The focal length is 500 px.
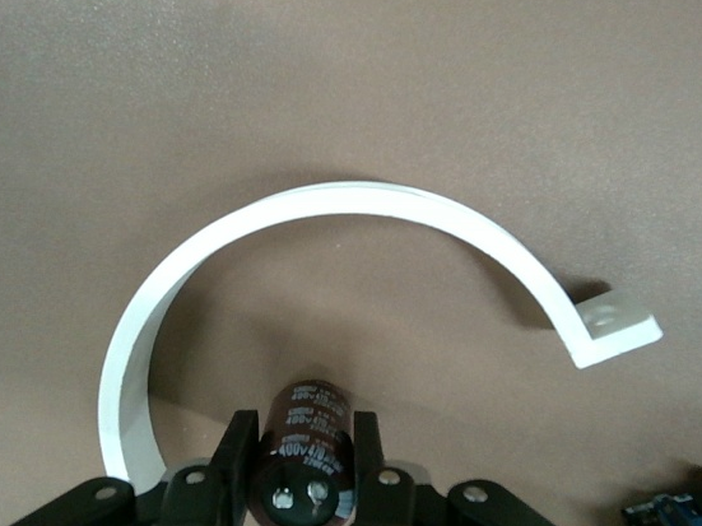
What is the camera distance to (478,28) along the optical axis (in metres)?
0.144

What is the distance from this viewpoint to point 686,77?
0.481ft

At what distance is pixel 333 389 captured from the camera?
0.555ft

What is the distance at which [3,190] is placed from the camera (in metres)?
0.158

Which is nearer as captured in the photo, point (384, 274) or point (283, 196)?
point (283, 196)

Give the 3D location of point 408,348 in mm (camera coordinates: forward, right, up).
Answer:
(168, 19, -29)

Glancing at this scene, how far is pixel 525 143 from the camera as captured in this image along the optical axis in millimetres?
152

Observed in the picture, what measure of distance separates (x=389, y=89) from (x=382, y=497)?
111 mm

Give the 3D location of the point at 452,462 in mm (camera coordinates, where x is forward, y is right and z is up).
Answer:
(179, 37, -73)

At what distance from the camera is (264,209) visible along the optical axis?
0.132 m

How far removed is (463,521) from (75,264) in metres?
0.142

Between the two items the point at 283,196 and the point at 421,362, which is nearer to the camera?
the point at 283,196

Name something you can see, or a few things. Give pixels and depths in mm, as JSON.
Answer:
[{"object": "capacitor", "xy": [302, 454], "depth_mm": 131}]

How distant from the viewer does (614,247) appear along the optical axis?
0.520ft

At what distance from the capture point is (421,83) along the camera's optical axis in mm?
148

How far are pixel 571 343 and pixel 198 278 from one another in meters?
0.116

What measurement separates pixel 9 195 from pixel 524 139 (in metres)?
0.165
